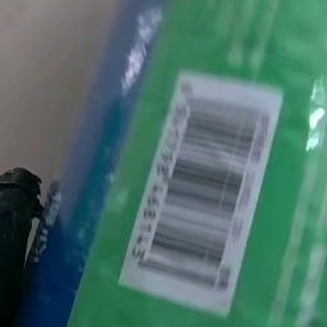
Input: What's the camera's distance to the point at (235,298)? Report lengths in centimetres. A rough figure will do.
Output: 7 centimetres
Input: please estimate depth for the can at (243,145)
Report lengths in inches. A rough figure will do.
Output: 3 inches
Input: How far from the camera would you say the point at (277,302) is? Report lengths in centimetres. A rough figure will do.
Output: 7 centimetres
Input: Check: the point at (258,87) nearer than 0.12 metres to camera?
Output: yes
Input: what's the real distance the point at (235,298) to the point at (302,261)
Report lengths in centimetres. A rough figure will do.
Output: 1 centimetre
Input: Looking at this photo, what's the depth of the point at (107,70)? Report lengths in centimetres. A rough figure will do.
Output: 8 centimetres
